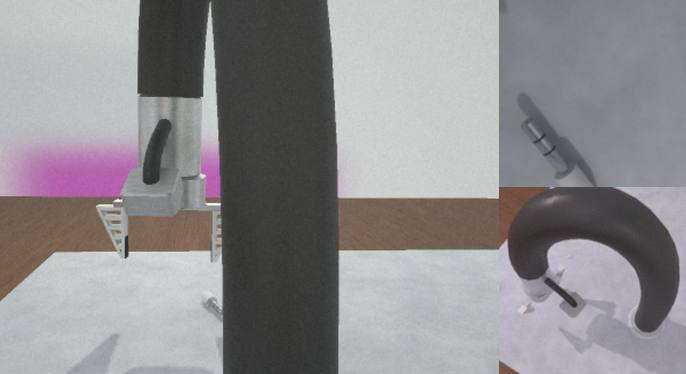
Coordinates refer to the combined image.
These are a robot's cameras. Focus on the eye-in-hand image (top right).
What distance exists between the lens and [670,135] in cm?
14.0

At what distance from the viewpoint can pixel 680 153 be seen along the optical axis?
0.143 m

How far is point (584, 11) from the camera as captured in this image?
124 millimetres

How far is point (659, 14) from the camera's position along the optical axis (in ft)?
0.395

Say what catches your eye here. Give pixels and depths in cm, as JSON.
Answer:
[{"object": "plug", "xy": [565, 170], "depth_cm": 14.6}]
